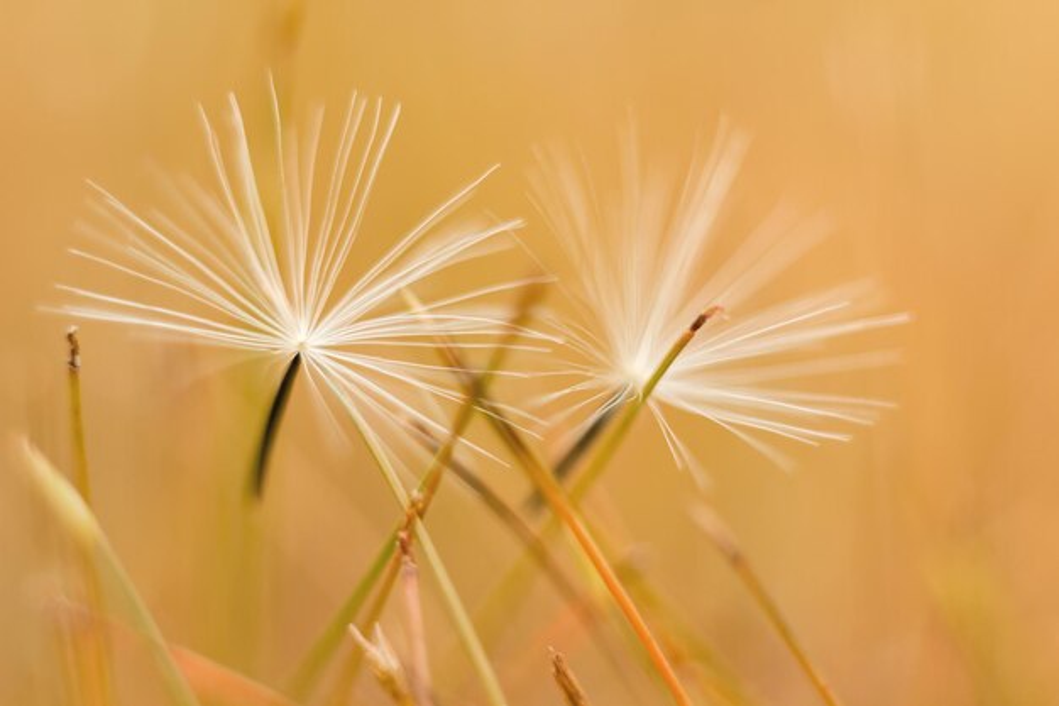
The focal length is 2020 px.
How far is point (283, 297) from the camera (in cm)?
5.8
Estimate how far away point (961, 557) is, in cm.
7.6
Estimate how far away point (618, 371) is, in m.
0.059
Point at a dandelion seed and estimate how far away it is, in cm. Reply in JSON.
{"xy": [298, 266], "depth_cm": 6.0}
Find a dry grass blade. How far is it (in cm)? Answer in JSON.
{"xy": [425, 500], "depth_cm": 5.2}
